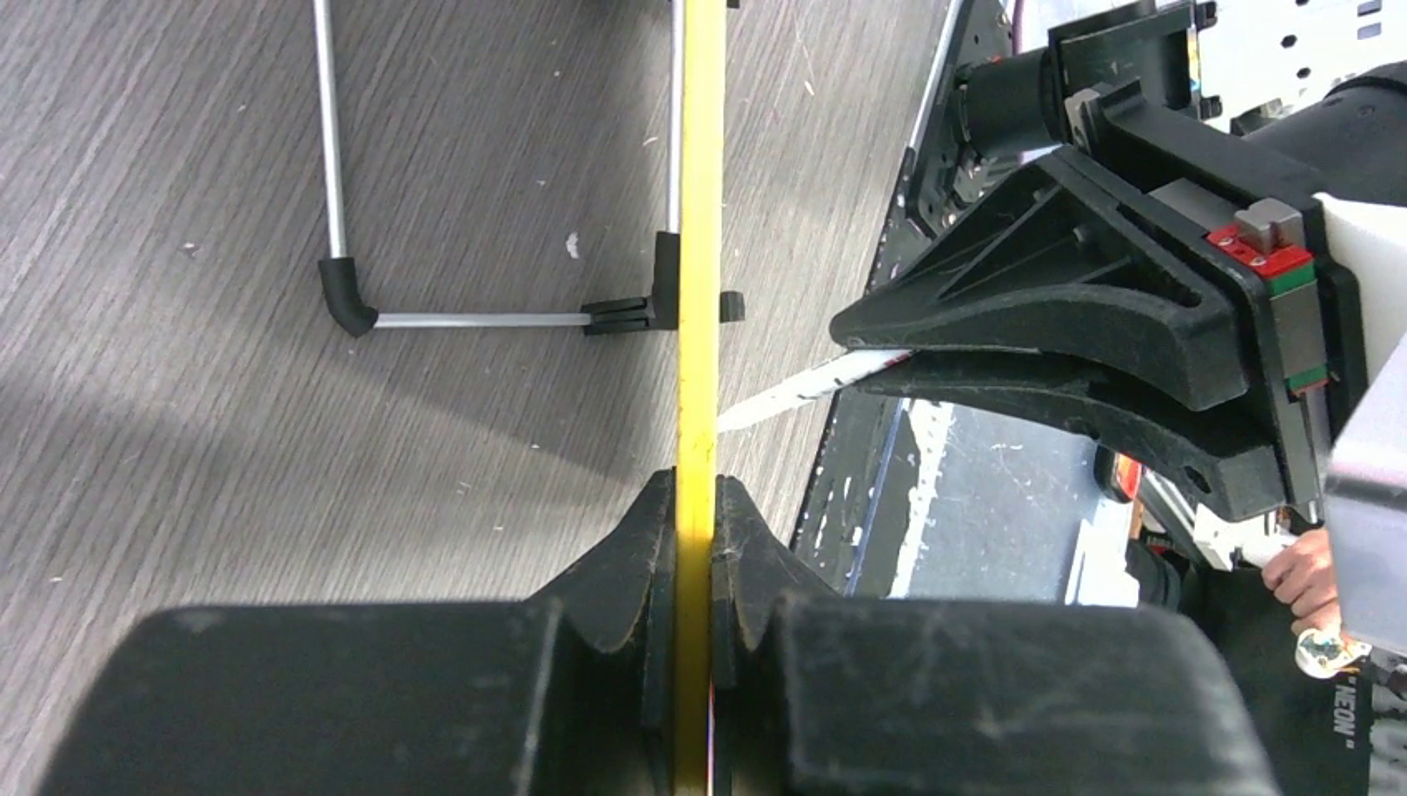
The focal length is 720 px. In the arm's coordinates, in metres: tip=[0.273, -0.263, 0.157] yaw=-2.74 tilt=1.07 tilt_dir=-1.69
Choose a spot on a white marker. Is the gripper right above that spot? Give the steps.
White marker: at (851, 365)
Where the gripper would land: (424, 451)
Error right in the image ≈ 0.090 m
Error up in the image ≈ 0.029 m
Image right, in the arm's axes = (cos(yaw), sin(yaw)) = (cos(-2.74), sin(-2.74)) = (-0.920, -0.391)
Image up, in the arm's axes = (-sin(yaw), cos(yaw)) = (0.391, -0.920)
Move = error right × image right + error up × image up = 0.090 × (-0.920, -0.391) + 0.029 × (0.391, -0.920) = (-0.071, -0.062) m
Target = tip + move = (0.273, -0.263) + (-0.071, -0.062) = (0.202, -0.325) m
Length of the move = √((-0.071)² + (-0.062)²) = 0.094 m
Lined up (within 0.02 m)? 0.094 ≥ 0.02, so no
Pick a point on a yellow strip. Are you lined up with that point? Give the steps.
Yellow strip: at (696, 327)
Where the gripper would land: (424, 451)
Error right in the image ≈ -0.025 m, after correcting for the viewing angle (in raw pixels, the point is right of the landing spot)
Error up in the image ≈ 0.029 m
Image right, in the arm's axes = (cos(yaw), sin(yaw)) = (cos(-2.74), sin(-2.74)) = (-0.920, -0.391)
Image up, in the arm's axes = (-sin(yaw), cos(yaw)) = (0.391, -0.920)
Move = error right × image right + error up × image up = -0.025 × (-0.920, -0.391) + 0.029 × (0.391, -0.920) = (0.034, -0.017) m
Target = tip + move = (0.273, -0.263) + (0.034, -0.017) = (0.307, -0.280) m
Length of the move = √(0.034² + (-0.017)²) = 0.038 m
Lined up (within 0.02 m)? 0.038 ≥ 0.02, so no
